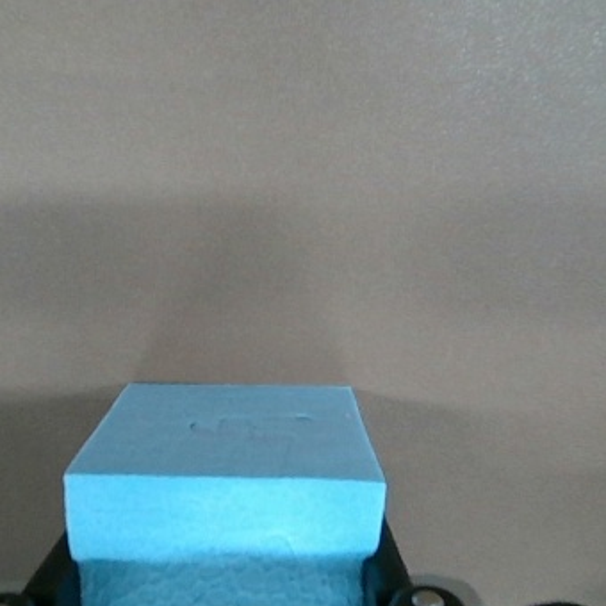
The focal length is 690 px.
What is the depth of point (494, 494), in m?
0.19
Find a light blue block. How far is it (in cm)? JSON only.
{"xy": [189, 471], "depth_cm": 12.6}
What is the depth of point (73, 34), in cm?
16.3
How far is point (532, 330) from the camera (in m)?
0.18
